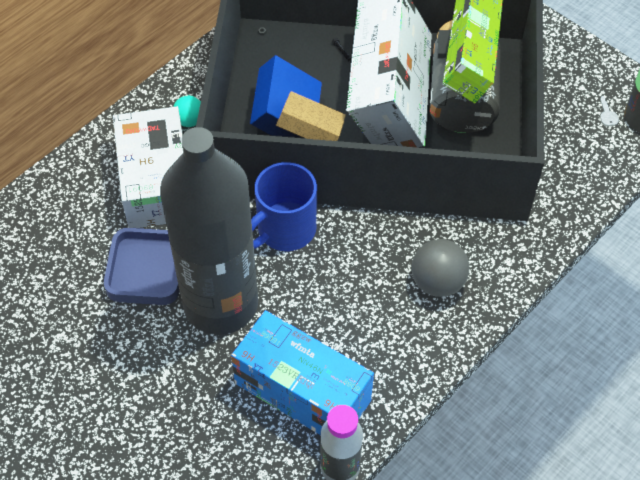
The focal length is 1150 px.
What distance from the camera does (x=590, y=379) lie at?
200.5 cm

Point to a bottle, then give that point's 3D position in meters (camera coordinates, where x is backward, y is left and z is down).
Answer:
(210, 235), at (-1.133, 0.108, -0.004)

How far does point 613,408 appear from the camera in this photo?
1976 millimetres

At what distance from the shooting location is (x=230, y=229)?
3.738 ft

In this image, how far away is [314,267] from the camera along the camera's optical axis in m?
1.36

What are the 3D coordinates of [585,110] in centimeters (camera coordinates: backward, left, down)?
(-148.8, -34.5, -16.8)

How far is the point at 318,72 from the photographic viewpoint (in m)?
1.52

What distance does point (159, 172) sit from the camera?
1.36 meters

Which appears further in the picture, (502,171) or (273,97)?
(273,97)

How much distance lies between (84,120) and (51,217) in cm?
30.7

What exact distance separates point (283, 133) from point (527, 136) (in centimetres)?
30.0

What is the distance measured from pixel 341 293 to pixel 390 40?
0.32m

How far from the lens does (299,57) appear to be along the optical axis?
1.53 meters

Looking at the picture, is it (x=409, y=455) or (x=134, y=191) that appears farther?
(x=409, y=455)

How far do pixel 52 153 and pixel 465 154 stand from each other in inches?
20.67

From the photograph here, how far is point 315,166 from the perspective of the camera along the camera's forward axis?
1.34 metres

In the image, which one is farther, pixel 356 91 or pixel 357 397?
pixel 356 91

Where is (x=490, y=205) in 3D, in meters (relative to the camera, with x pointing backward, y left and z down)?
(-1.376, -0.205, -0.041)
